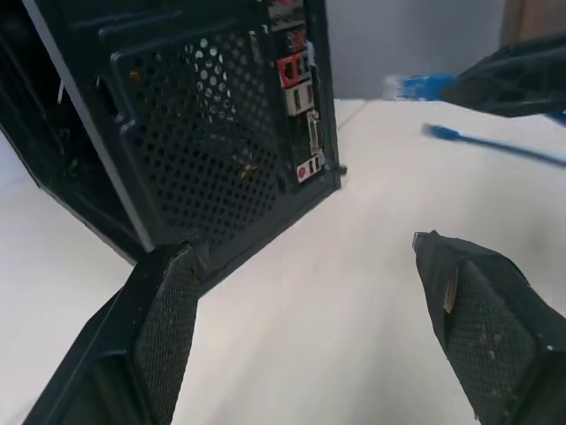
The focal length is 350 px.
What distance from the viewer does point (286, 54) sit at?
0.24 meters

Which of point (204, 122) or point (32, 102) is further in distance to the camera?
point (32, 102)

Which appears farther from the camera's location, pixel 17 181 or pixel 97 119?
pixel 17 181

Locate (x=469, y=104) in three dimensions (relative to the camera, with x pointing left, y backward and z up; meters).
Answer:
(-0.080, -0.147, 0.047)

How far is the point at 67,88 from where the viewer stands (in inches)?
6.62

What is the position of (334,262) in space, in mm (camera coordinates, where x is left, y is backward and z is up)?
(-40, -265, -36)

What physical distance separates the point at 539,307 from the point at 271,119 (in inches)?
8.43

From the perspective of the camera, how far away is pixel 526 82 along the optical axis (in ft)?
0.43

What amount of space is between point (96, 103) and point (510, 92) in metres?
0.18

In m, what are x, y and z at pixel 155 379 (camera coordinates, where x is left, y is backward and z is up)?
(0.024, -0.065, -0.031)

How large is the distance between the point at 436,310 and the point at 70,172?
1.671 feet

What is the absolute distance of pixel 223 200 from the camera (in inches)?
9.45

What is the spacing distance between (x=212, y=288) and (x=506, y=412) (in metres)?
0.22

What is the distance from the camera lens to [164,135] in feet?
0.65

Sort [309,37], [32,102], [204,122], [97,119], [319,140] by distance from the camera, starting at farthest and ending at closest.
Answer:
1. [32,102]
2. [319,140]
3. [309,37]
4. [204,122]
5. [97,119]

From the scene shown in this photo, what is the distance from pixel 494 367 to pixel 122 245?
0.30m

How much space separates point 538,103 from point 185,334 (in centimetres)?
14.8

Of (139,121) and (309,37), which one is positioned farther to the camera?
(309,37)

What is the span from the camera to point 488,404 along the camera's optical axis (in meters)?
0.07

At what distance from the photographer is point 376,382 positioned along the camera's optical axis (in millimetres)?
169

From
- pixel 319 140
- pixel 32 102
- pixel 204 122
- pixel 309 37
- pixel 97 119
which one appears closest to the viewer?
pixel 97 119

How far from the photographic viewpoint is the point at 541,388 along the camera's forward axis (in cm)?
5.8

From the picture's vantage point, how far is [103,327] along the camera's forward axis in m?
0.06
